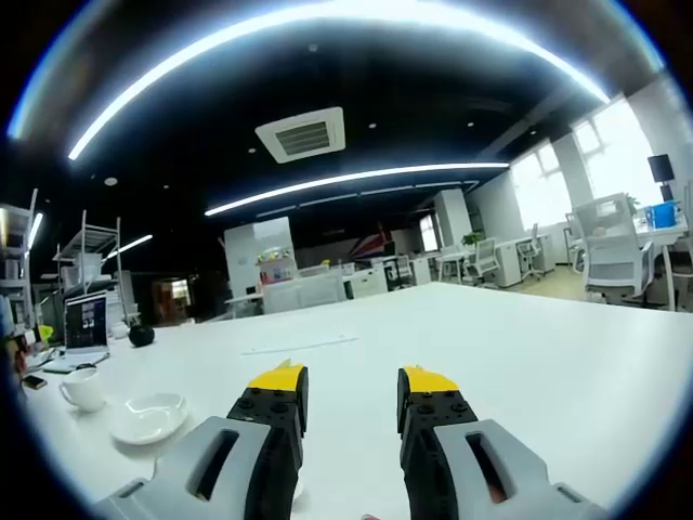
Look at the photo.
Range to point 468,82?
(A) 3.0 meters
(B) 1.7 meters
B
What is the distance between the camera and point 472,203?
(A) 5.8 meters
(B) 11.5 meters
A
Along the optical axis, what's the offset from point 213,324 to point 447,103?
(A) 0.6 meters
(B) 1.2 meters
B
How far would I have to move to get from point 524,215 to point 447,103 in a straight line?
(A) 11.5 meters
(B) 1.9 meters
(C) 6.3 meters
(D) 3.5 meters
D
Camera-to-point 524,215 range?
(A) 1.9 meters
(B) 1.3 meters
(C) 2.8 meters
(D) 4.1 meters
D
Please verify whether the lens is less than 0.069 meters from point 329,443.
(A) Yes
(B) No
B
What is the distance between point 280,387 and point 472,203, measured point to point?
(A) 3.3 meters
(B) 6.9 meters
B
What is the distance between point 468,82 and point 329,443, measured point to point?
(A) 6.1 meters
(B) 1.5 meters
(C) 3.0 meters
C
